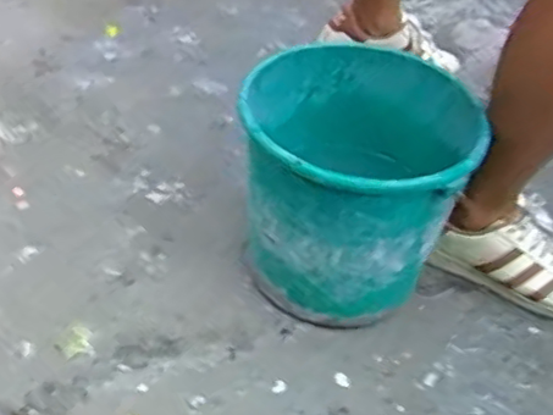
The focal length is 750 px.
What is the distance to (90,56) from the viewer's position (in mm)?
1345

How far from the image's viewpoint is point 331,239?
0.814 meters

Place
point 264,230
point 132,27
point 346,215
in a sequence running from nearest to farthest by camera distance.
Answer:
point 346,215 → point 264,230 → point 132,27

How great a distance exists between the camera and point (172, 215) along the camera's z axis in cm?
105.3

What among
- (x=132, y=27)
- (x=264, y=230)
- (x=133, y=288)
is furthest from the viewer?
(x=132, y=27)

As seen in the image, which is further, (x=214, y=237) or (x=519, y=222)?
(x=214, y=237)

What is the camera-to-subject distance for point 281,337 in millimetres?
911

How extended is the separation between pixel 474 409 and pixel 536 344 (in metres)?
0.137

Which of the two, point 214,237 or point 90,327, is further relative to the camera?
point 214,237

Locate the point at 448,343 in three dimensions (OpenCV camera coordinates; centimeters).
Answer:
(20.9, 16.6, 91.6)

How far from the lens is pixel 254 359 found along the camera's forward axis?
0.889 meters

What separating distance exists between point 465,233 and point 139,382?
0.447 metres

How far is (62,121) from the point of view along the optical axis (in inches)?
47.45

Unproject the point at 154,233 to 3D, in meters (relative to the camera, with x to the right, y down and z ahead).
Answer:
(-0.167, 0.036, 1.014)

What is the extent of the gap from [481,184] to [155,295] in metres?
0.435

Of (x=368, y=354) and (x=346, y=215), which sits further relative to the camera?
(x=368, y=354)

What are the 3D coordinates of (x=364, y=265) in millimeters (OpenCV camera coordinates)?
(98, 65, 836)

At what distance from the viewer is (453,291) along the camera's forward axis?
993 millimetres

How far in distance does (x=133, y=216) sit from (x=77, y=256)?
0.317ft

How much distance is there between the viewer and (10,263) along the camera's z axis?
972mm

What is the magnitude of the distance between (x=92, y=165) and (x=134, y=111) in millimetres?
133

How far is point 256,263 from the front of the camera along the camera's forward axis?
918 mm

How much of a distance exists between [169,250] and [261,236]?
176mm
